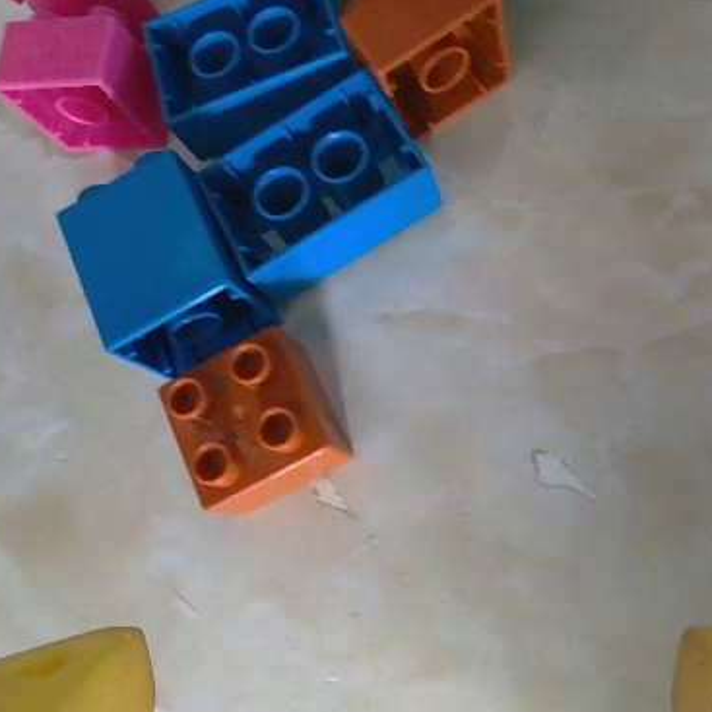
In the wrist view, the vertical jog that puts the tool tip in line with the small orange-brown plastic brick at pixel (x=429, y=35) is 68 millimeters up.
In the wrist view, the vertical jog that puts the tool tip in line with the magenta brick at pixel (x=80, y=78) is 58 millimeters up.
In the wrist view, the vertical jog that puts the tool tip in line with the glossy blue brick at pixel (x=169, y=297) is 17 millimeters up.
From the look of it, the small orange-brown plastic brick at pixel (x=429, y=35) is 165 millimeters from the camera.
Horizontally, the magenta brick at pixel (x=80, y=78) is offset from the gripper to the left.
The fingertips would draw level with the magenta brick at pixel (x=80, y=78) after a forward move of 128 millimeters.
The glossy blue brick at pixel (x=169, y=297) lies at roughly 164 millimeters from the camera.
To bring the tool in line with the glossy blue brick at pixel (x=169, y=297), nudge it left.
